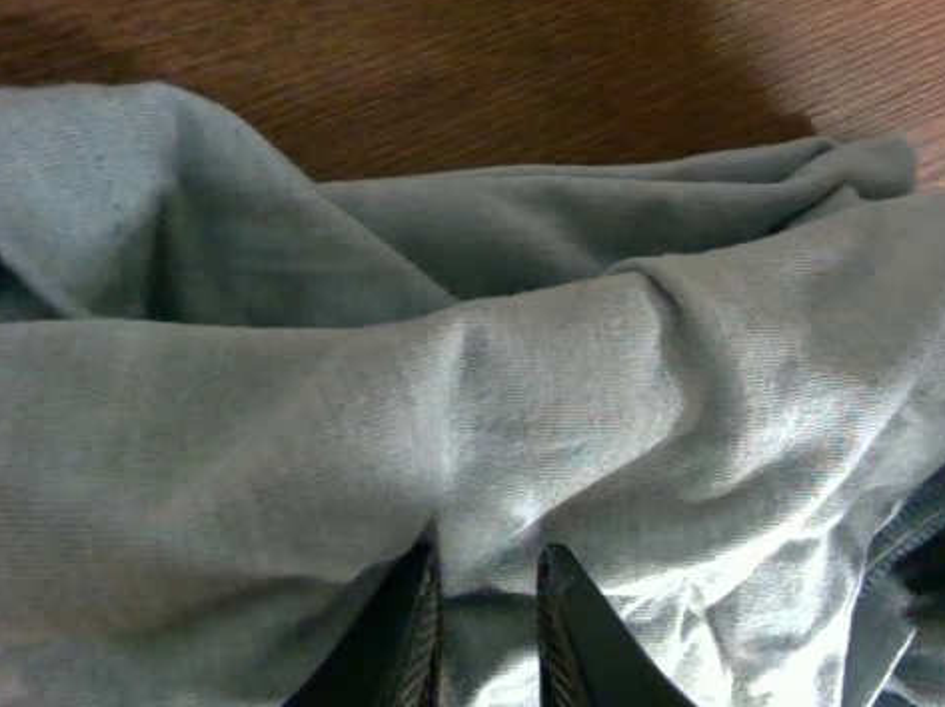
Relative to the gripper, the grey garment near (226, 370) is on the left.
